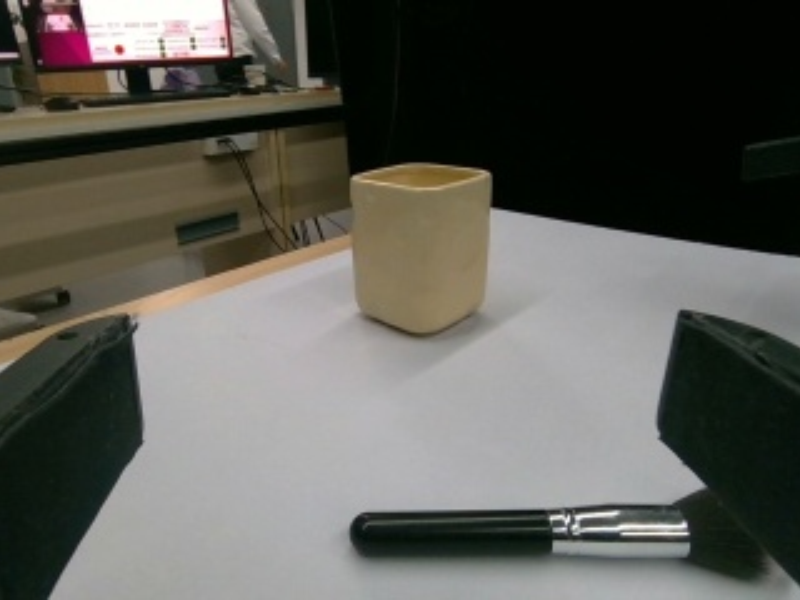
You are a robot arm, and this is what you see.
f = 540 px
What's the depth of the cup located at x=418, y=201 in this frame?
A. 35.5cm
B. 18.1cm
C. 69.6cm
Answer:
A
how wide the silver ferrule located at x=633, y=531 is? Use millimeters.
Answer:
19mm.
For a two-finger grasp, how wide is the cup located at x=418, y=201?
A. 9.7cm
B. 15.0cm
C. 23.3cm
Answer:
A
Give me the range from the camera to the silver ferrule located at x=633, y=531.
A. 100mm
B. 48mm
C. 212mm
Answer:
C
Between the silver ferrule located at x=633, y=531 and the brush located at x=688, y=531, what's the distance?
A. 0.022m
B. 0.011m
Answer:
A
